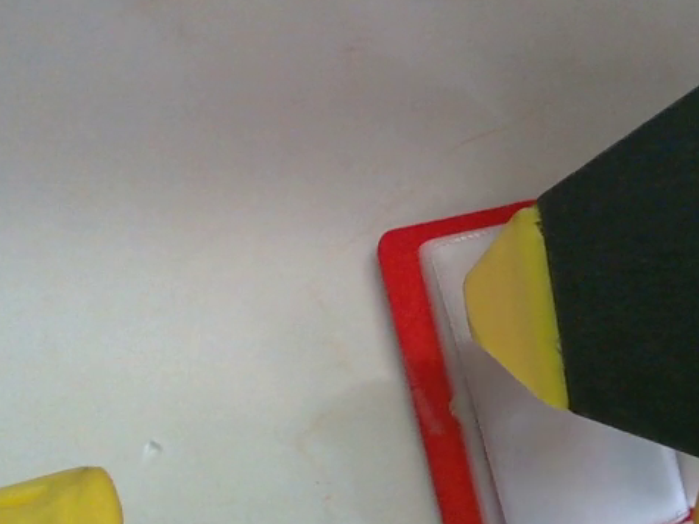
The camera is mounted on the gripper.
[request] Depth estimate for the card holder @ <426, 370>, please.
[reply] 167 mm
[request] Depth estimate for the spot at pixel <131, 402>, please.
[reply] 163 mm
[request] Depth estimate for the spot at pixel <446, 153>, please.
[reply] 179 mm
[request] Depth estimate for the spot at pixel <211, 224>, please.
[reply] 171 mm
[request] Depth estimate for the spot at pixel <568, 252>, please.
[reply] 93 mm
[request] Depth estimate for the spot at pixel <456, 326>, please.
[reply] 169 mm
